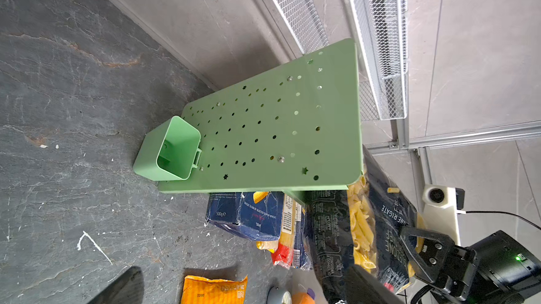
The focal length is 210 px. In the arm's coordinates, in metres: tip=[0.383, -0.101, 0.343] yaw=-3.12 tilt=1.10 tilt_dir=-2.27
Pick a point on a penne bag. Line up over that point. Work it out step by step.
Penne bag: pixel (359, 217)
Where the gripper would land: (56, 242)
Error right in the image ≈ 0.207 m
Error up in the image ≈ 0.028 m
Image right, in the arm's axes = (cos(yaw), sin(yaw)) = (cos(-3.12), sin(-3.12)) = (-1.000, -0.022)
Image up, in the arm's axes = (-sin(yaw), cos(yaw)) = (0.022, -1.000)
Move = error right × image right + error up × image up = 0.207 × (-1.000, -0.022) + 0.028 × (0.022, -1.000) = (-0.206, -0.033) m
New position = tip + move = (0.383, -0.101) + (-0.206, -0.033) = (0.177, -0.134) m
Length of the move = √((-0.206)² + (-0.033)²) = 0.209 m
Lined up to begin with (within 0.02 m)? 0.209 ≥ 0.02, so no
